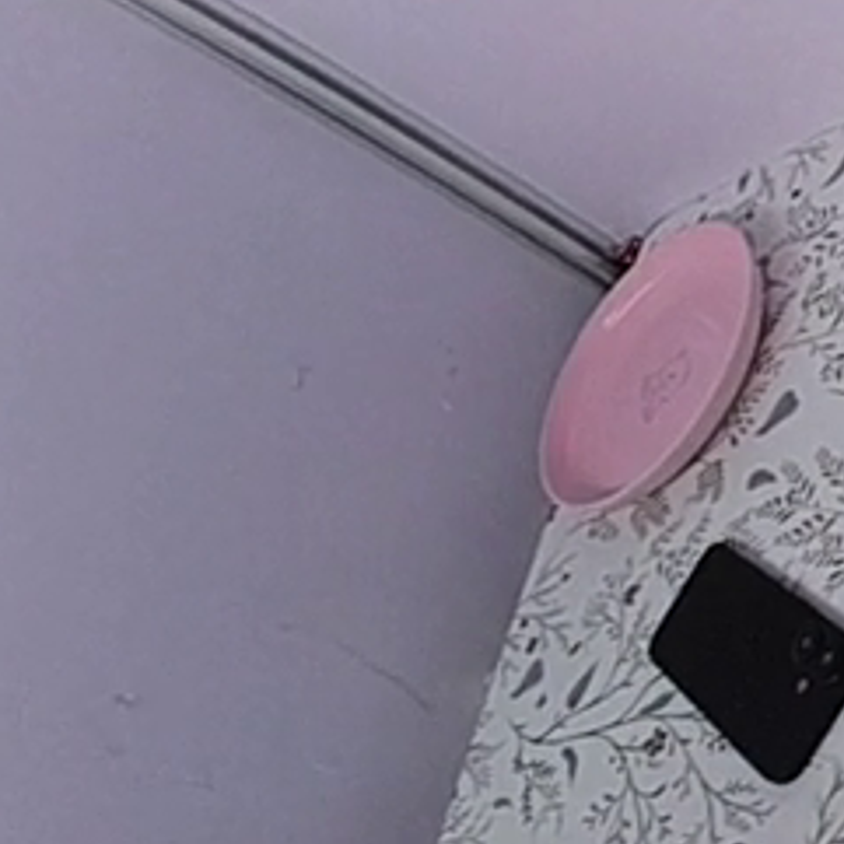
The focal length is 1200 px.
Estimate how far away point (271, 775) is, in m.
0.75
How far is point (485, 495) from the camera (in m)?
0.86
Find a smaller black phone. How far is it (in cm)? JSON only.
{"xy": [768, 667], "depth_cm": 52.7}
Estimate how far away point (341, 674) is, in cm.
78.4
